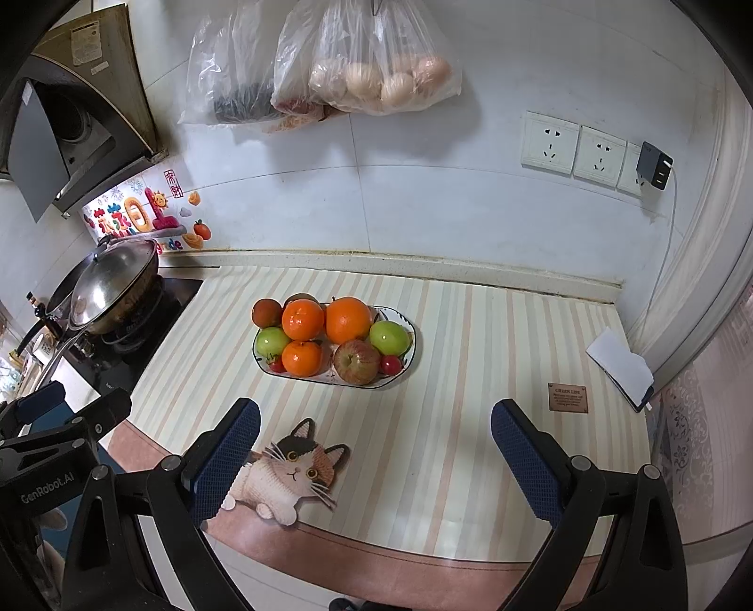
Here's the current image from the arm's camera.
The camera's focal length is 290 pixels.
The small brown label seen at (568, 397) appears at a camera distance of 15in.
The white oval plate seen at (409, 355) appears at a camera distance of 17in.
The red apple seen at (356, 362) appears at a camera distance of 15in.
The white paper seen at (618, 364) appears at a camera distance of 15in.
